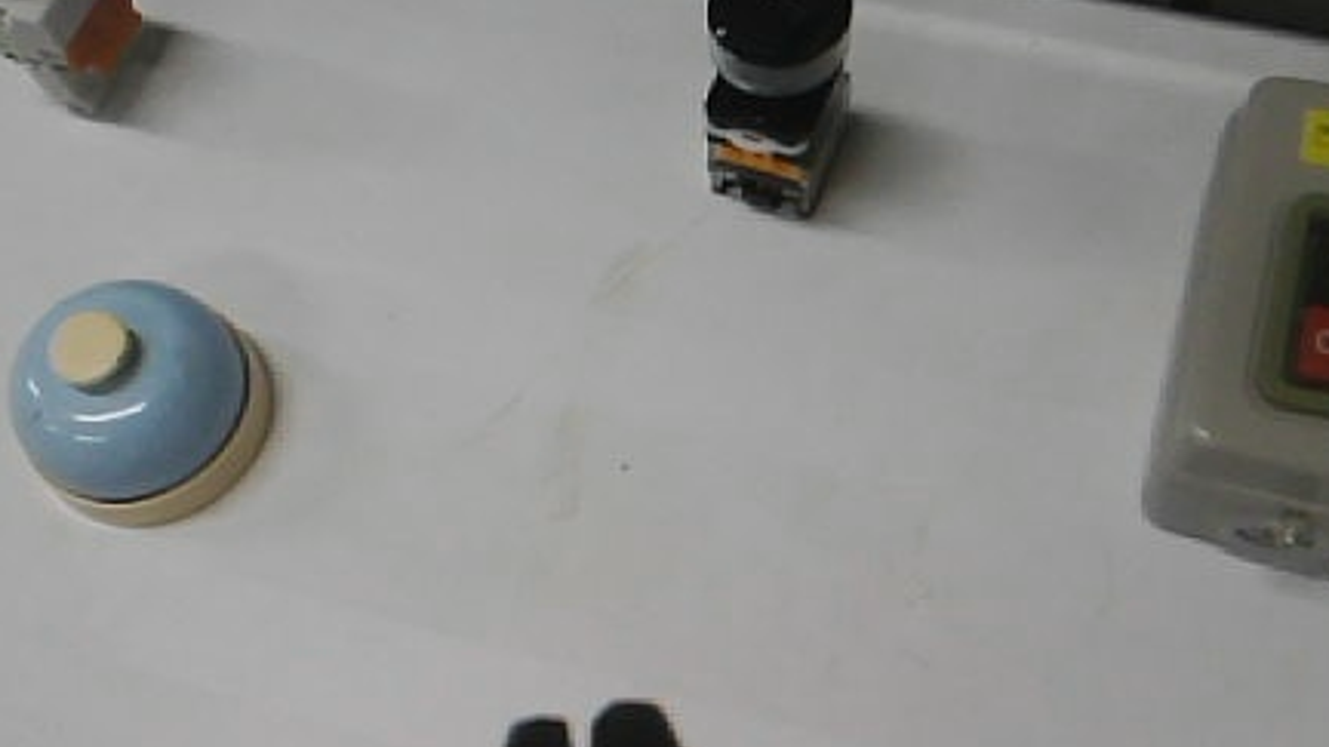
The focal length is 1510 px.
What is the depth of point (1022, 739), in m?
0.344
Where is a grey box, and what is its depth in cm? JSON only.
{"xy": [1327, 324], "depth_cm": 32.2}
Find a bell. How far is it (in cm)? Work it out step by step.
Position in the image: (139, 395)
Edges: (50, 312), (229, 490)
Span in pixels = sqrt((229 - 50)^2 + (490 - 312)^2) = 252 px
Physical span ≈ 6.2 cm
Depth = focal length * physical span / span in pixels = 1510 * 6.2 / 252 = 37.2 cm
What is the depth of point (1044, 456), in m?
0.373
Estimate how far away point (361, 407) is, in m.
0.400
